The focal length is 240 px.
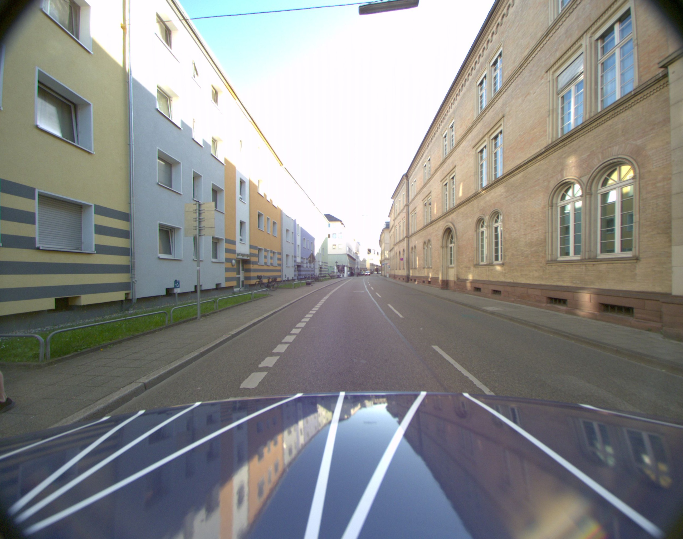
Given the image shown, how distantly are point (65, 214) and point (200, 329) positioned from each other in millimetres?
4565

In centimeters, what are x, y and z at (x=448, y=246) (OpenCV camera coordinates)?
(846, -207, 1913)

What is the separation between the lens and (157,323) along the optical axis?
22.7ft

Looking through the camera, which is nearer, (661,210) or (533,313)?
(661,210)

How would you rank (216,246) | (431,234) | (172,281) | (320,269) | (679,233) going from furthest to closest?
(320,269) > (431,234) > (216,246) > (172,281) > (679,233)

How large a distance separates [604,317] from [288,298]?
12608 mm

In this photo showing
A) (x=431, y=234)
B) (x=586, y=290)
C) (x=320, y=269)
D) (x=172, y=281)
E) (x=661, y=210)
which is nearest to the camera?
(x=661, y=210)

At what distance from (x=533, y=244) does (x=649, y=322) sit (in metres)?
4.40

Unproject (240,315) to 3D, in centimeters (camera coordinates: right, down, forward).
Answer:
(-366, 156, 858)

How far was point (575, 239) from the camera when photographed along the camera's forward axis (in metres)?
7.92

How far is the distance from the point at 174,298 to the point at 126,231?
3329 millimetres

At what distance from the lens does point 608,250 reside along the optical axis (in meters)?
7.15

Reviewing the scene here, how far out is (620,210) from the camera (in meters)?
6.56

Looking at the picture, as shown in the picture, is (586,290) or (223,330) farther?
(586,290)

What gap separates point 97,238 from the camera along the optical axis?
22.3 feet

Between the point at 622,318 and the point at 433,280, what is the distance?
1512 cm

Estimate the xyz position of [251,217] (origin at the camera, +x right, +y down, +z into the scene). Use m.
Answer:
(-6.48, -3.89, 16.98)

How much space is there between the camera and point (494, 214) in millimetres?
12114

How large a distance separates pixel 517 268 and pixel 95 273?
15.0 metres

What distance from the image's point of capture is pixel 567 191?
8224mm

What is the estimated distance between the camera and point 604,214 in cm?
718

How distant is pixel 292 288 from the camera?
19706 millimetres
